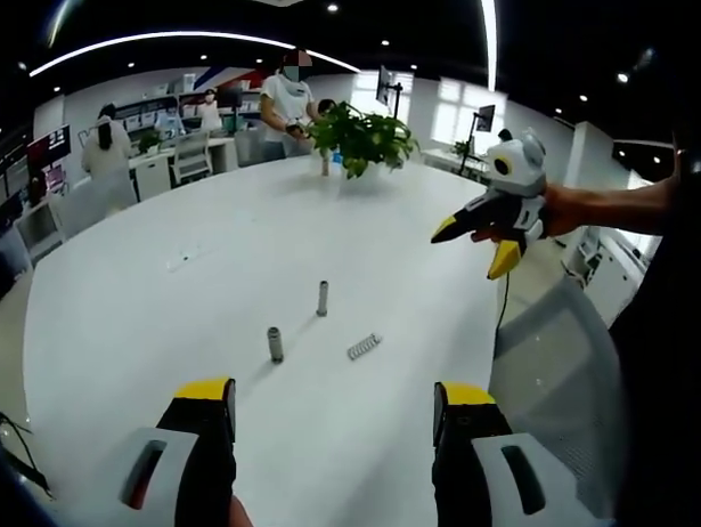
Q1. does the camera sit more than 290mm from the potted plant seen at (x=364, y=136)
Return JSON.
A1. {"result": true}

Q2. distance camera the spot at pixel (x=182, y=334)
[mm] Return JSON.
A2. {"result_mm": 271}

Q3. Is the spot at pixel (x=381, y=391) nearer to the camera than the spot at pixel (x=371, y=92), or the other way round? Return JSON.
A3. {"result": "spot at pixel (x=381, y=391)"}

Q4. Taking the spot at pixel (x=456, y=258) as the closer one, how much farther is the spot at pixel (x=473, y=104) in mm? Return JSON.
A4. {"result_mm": 3448}

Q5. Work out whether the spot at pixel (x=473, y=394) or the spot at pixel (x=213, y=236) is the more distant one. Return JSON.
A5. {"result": "spot at pixel (x=213, y=236)"}

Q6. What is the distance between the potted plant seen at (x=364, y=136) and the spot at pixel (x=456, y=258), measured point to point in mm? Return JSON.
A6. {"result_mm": 484}

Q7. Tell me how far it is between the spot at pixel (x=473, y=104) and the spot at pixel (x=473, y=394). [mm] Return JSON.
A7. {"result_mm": 5978}

